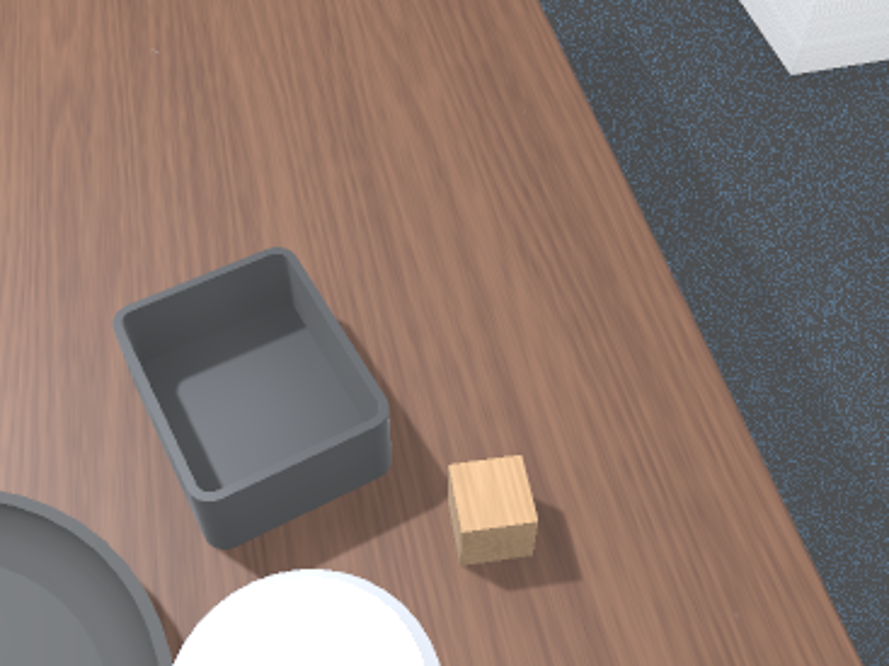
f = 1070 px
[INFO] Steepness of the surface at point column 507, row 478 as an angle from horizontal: 0°
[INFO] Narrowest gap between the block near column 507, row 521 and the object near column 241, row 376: 2.7 cm
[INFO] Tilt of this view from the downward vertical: 37°
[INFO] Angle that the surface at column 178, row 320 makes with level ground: 90°
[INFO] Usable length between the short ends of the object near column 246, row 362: 9.1 cm
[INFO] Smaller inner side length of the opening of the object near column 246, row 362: 7.2 cm
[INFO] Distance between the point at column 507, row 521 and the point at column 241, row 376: 13.3 cm
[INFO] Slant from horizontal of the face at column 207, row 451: 0°
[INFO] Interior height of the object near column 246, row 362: 3.4 cm
